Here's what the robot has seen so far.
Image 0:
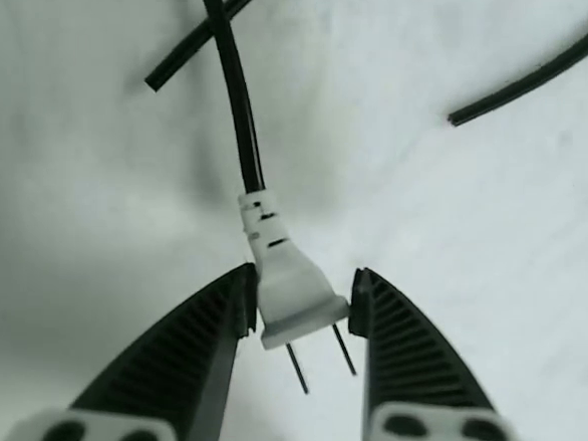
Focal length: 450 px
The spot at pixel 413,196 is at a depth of 0.142 m.
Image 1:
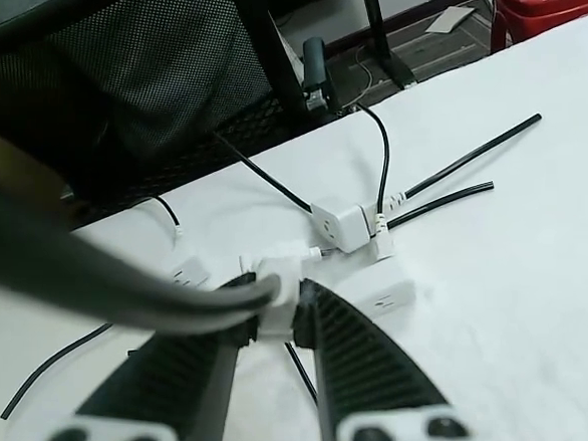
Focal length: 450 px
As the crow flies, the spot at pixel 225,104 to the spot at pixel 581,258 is 0.462 m.
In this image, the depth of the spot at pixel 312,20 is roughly 1.780 m.
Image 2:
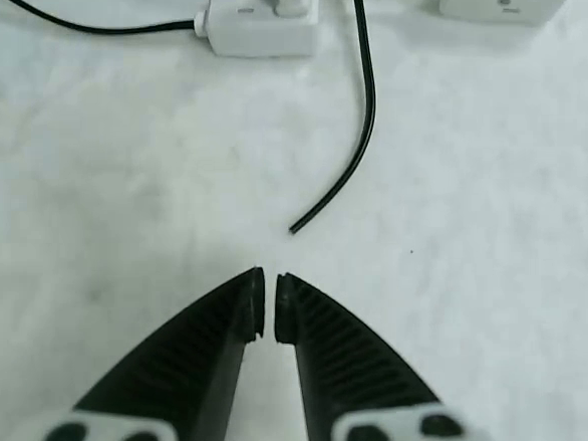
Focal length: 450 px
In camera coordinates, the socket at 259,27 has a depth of 0.192 m.
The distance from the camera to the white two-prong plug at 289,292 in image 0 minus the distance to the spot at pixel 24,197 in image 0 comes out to -0.024 m.
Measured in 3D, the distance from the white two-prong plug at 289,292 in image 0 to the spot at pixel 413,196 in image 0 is 0.051 m.
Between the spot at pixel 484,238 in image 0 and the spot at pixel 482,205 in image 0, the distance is 0.011 m.
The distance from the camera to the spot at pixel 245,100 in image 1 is 0.618 m.
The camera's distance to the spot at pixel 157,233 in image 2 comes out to 0.175 m.
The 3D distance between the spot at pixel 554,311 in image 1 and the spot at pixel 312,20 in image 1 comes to 1.739 m.
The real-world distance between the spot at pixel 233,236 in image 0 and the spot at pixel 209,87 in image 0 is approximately 0.047 m.
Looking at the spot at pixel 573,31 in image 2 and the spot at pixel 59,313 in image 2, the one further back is the spot at pixel 573,31 in image 2.
